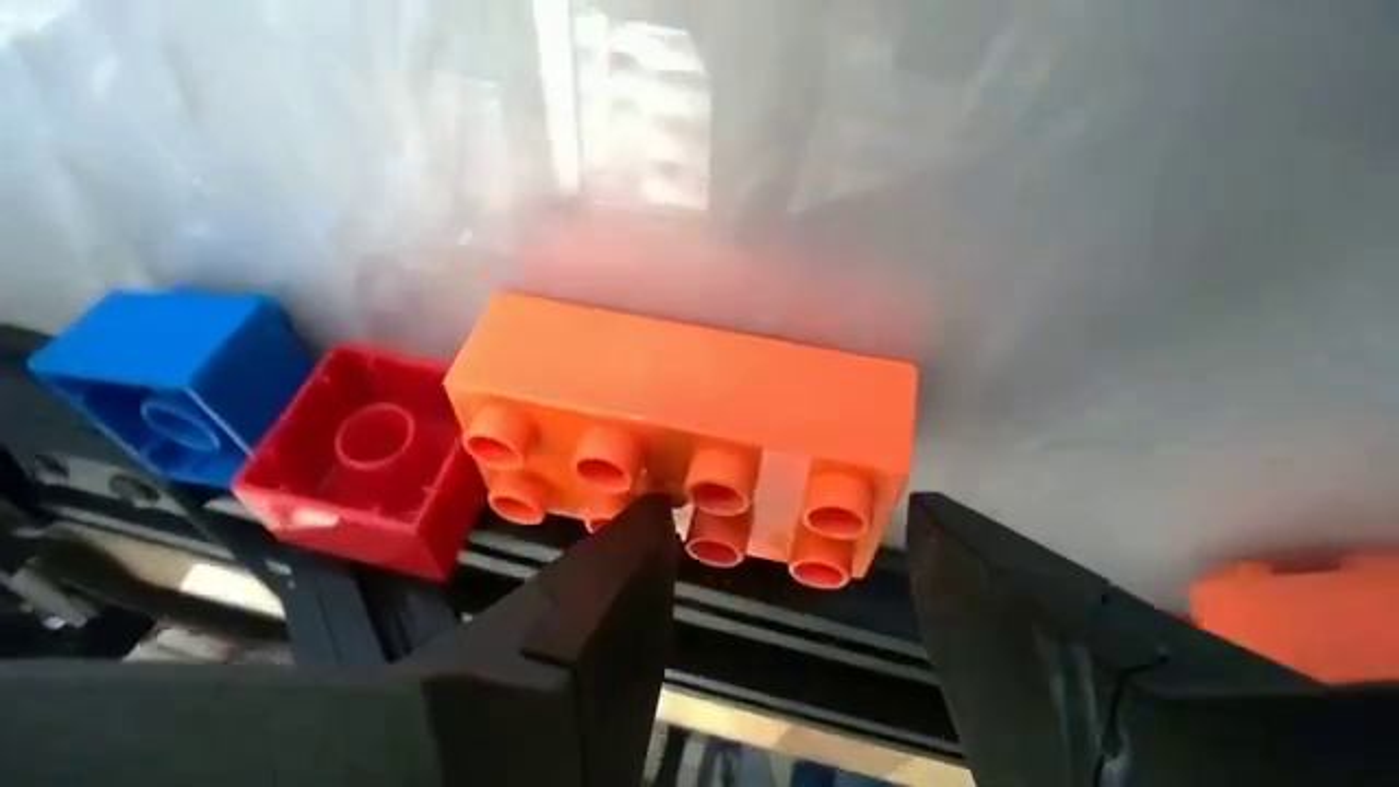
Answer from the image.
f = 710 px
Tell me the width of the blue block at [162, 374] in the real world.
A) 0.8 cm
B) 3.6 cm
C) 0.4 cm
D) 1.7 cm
B) 3.6 cm
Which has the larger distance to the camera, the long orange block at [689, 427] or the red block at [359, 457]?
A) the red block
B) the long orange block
A) the red block
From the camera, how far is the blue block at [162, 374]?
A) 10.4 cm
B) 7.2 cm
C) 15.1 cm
A) 10.4 cm
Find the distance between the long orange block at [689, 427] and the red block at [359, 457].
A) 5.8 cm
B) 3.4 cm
A) 5.8 cm
